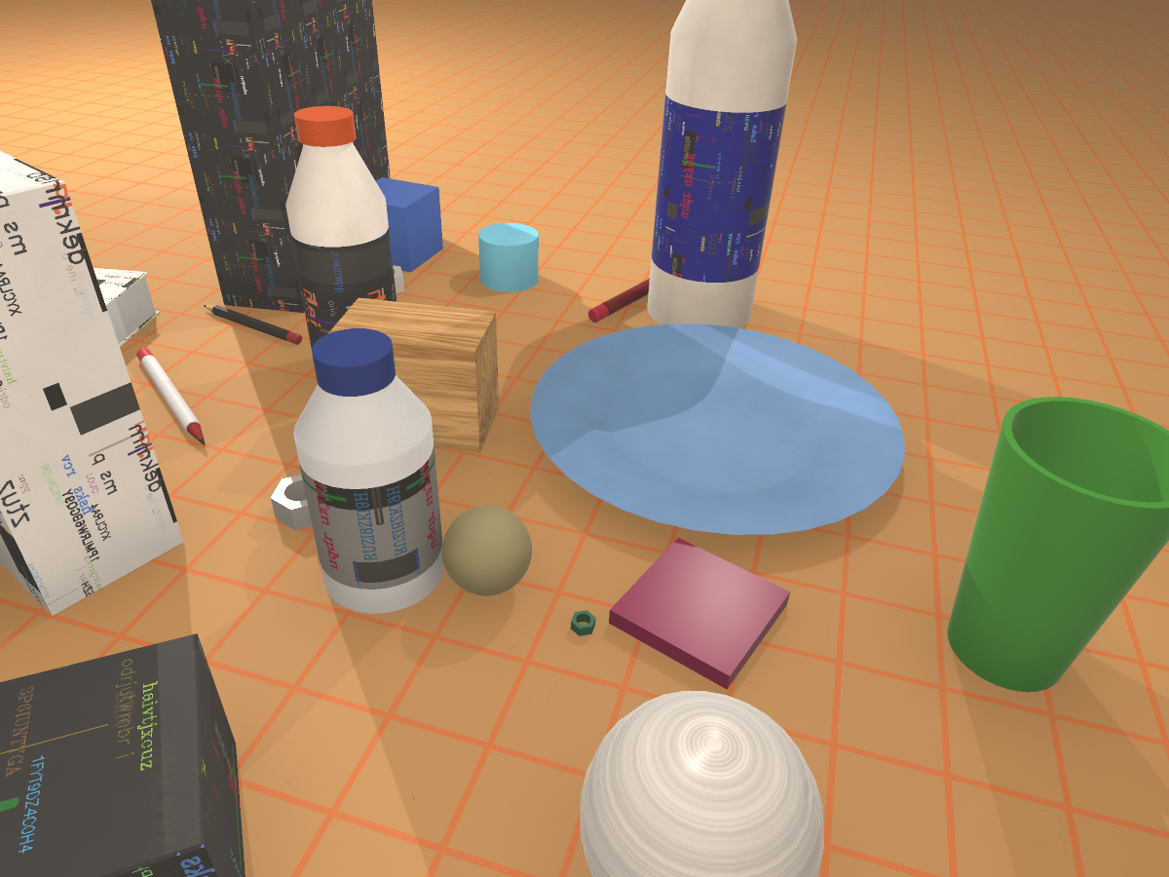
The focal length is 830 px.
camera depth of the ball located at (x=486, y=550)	13.9 inches.
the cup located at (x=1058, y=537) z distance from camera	11.5 inches.
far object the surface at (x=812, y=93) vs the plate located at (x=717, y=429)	The surface at (x=812, y=93).
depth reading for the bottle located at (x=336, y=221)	17.6 inches.
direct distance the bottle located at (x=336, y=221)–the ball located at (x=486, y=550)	8.3 inches.
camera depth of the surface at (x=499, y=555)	13.9 inches.
